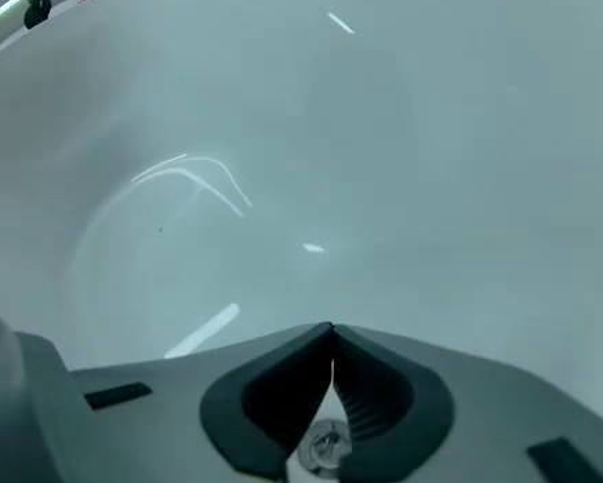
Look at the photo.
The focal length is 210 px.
Check which of the spot at pixel (389, 264) and the spot at pixel (388, 62) is farther from the camera. Format: JSON
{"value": "spot at pixel (389, 264)"}
Which is closer to the camera if you compare the spot at pixel (429, 57) and the spot at pixel (180, 203)? Format: JSON
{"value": "spot at pixel (429, 57)"}
Of the spot at pixel (359, 178) and the spot at pixel (360, 42), which one is farther from the camera? Format: JSON
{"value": "spot at pixel (359, 178)"}
camera to the spot at pixel (148, 119) distance pls
Report lengths in cm. Format: JSON
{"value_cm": 42.8}
Please compute the straight-line distance between the spot at pixel (360, 42) and the spot at pixel (388, 62). Report lengths in cm. Format: JSON
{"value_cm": 3.4}
In the actual world, the spot at pixel (148, 119) is how far from the spot at pixel (359, 178) (cm)? Format: JSON
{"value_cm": 56.2}
